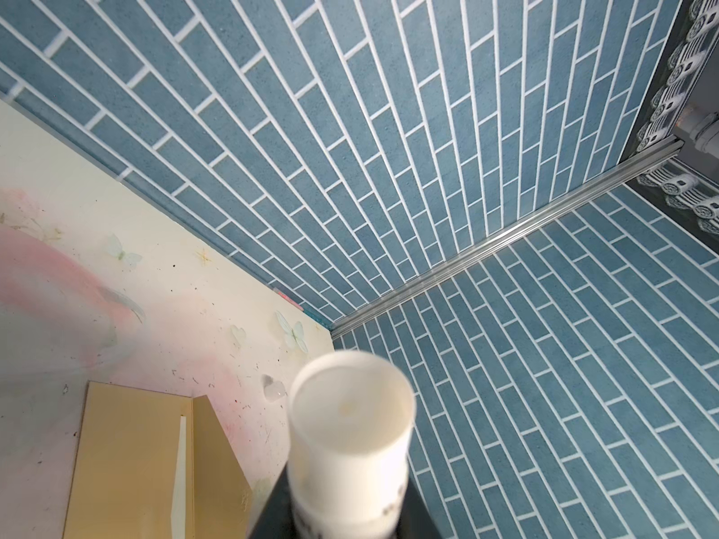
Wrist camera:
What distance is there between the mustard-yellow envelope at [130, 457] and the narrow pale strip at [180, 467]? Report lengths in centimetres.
5.4 cm
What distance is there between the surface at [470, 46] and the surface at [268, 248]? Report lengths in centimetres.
46.4 cm
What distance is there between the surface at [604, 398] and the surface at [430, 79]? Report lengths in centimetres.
64.6 cm
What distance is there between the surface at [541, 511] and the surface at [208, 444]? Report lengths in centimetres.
63.3 cm
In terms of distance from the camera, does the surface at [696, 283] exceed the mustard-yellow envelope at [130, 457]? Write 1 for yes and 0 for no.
1
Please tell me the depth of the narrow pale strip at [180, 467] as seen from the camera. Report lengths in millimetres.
289 mm
